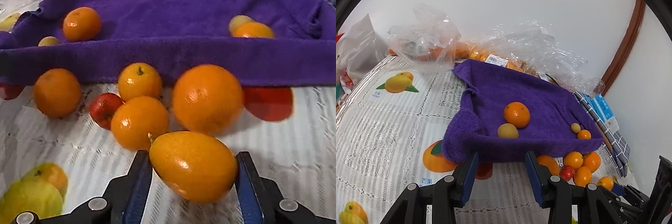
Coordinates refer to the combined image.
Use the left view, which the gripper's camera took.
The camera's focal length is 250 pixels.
The egg-shaped orange fruit at (194, 172): how wide? I need it in inches. Leave out the unit.

1.6

How far does the egg-shaped orange fruit at (194, 172) sit from the worktop at (328, 143)? I need it in inches. Leave out the unit.

4.0

Camera-to-worktop at (328, 143) range? I need it in inches. Leave out the unit.

5.7

